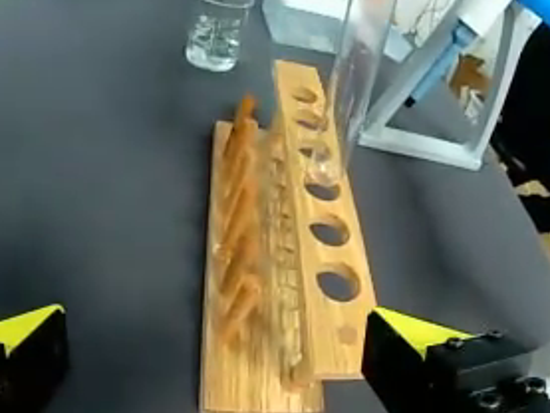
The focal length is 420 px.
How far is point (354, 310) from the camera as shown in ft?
0.586

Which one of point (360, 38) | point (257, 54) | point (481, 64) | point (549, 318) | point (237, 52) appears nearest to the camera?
point (360, 38)

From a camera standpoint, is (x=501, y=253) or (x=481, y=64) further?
(x=481, y=64)

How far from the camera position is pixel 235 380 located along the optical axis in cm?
21.3

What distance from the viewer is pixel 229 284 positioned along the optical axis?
0.235 meters

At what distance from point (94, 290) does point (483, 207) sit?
37.9 cm

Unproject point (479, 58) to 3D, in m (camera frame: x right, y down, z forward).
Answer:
(1.338, -0.897, 2.338)

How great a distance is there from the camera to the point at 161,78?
1.321 ft

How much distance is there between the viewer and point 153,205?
0.958 ft

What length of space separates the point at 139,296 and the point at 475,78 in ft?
8.461

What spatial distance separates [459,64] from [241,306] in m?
2.631

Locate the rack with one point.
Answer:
[280,241]

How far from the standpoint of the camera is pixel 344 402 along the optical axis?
0.768ft

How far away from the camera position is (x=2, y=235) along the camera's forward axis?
234 mm

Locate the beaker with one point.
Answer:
(221,26)

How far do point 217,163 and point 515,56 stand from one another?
311mm

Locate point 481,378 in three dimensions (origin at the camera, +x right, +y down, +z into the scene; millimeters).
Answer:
(41, 34, 71)

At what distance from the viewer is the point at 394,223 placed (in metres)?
0.353

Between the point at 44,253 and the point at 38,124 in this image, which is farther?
the point at 38,124
